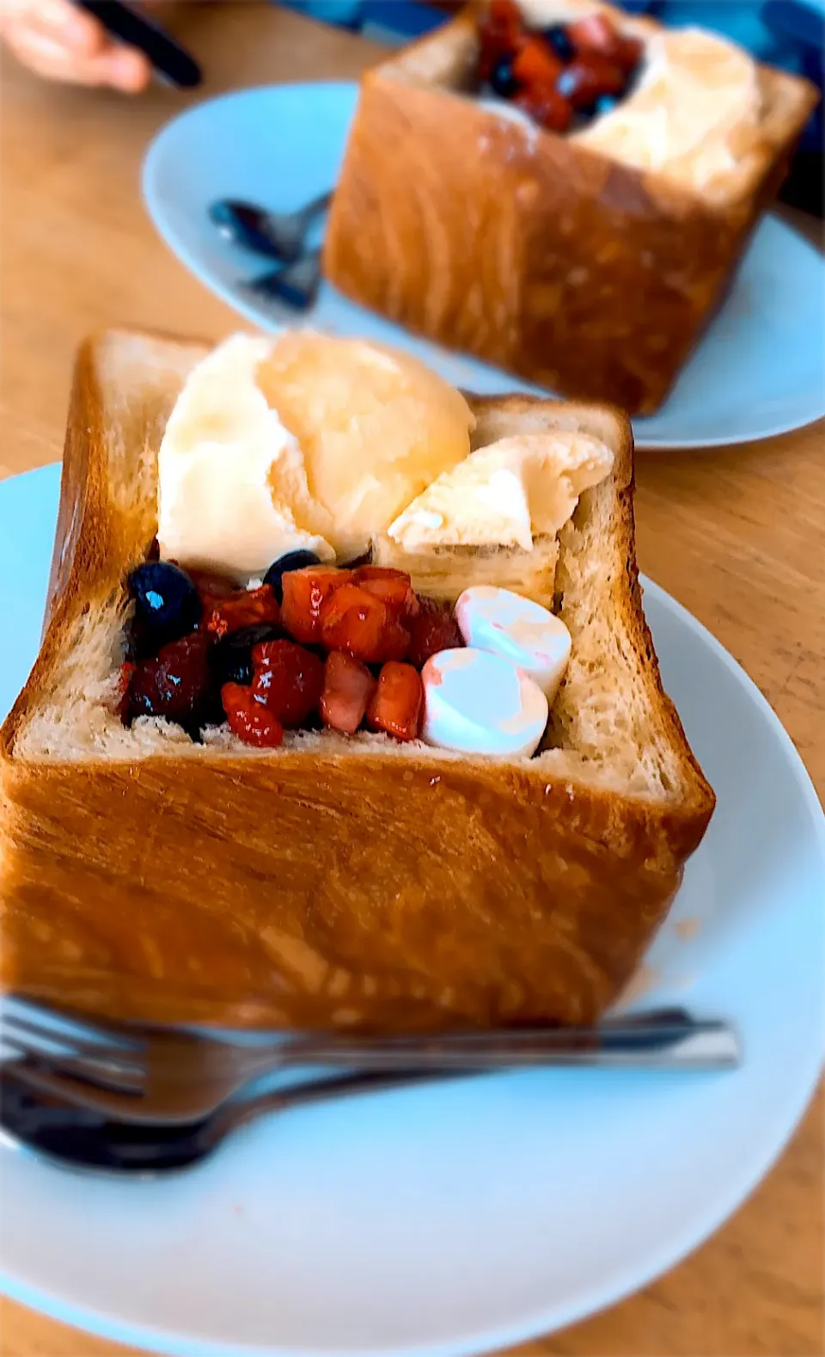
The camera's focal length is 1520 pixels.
Prompt: How far is it from the blueberry at (x=164, y=600) over to the vanilla ice cream scoop at (x=299, y=451) (mm)? Digits only.
Response: 41

Prompt: Where along the depth axis is the vanilla ice cream scoop at (x=299, y=451), counting from the camera (mm)? Digits only.
Response: 292

Prompt: depth check: the blueberry at (x=164, y=600) vs the silver spoon at (x=267, y=227), which is farther
Response: silver spoon

Prompt: how far is the pastel marshmallow at (x=480, y=704) from the surface at (x=233, y=23) in real life
Report lengths in mm. Digits only.
Response: 389

Prompt: Camera distance of the surface at (x=233, y=23) (mm)? Digits only.
Response: 557

